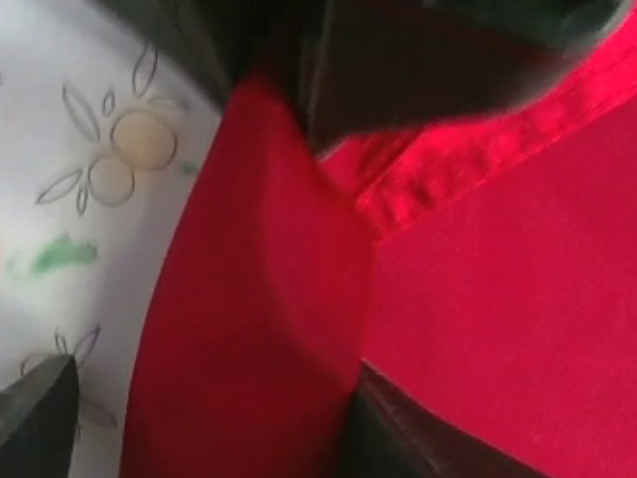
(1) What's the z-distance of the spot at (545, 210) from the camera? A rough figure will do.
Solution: About 0.17 meters
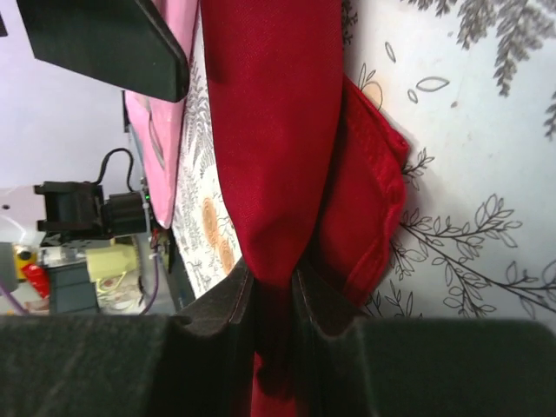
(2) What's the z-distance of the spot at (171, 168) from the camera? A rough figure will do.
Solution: About 0.35 meters
